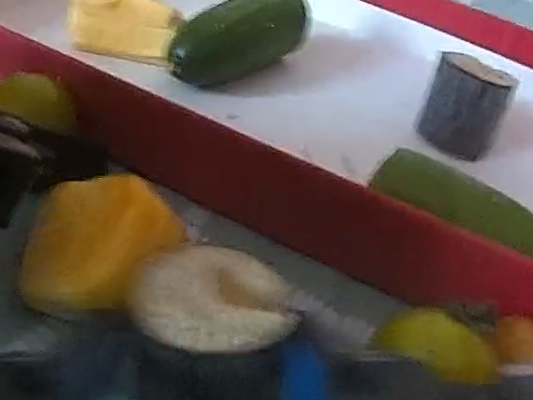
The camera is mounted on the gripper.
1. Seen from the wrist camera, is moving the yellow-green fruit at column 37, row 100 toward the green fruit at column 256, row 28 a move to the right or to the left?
right
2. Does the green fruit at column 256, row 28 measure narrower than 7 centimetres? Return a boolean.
True
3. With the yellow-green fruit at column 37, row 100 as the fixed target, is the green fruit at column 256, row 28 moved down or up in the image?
down
